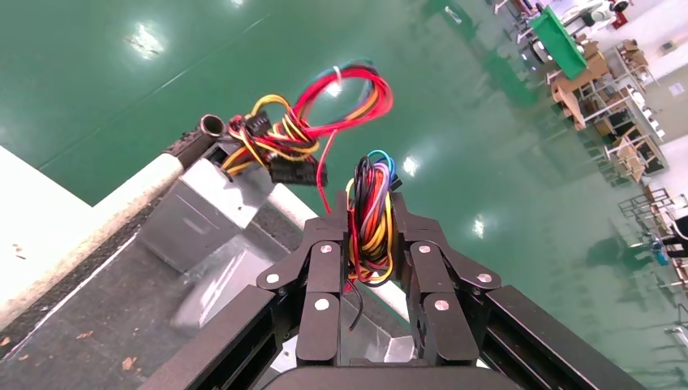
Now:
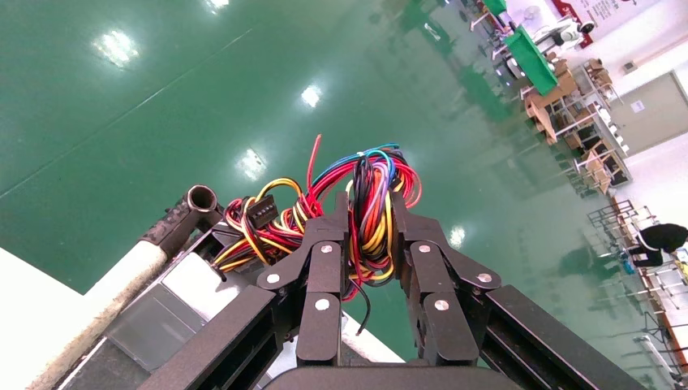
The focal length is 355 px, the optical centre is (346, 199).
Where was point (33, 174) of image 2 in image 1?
[74, 145]
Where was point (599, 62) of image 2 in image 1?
[634, 43]
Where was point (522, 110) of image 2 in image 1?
[548, 95]
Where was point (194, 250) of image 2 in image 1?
[205, 157]
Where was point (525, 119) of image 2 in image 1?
[551, 104]
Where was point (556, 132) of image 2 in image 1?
[584, 118]
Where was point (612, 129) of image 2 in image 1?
[647, 113]
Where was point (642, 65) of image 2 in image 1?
[681, 45]
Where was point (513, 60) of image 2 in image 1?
[539, 43]
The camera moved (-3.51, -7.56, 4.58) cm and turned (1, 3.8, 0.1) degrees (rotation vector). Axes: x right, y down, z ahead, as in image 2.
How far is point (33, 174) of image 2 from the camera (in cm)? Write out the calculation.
Same point in image 1: (74, 145)
Lens distortion: small
Corrected for the turn = (74, 145) rotated by (-1, -3.8, -0.1) degrees = (35, 149)
Shift in y = 149 − 174 = -25 px
Pixels from centre = 149 − 199 = -50 px
Depth = (focal length × move down − pixels from centre × move ahead) ÷ shift = (355 × (-7.56) − (-50) × 4.58) ÷ (-25) = (-2683.8 − (-229)) ÷ (-25) = -2454.8 ÷ (-25) = 98.2 cm
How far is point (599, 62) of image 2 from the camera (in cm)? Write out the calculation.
Same point in image 1: (634, 43)
Lens distortion: small
Corrected for the turn = (634, 43) rotated by (-1, -3.8, -0.1) degrees = (595, 57)
Shift in y = 57 − 62 = -5 px, too small to triangulate
Estimated depth ≈ 504.2 cm
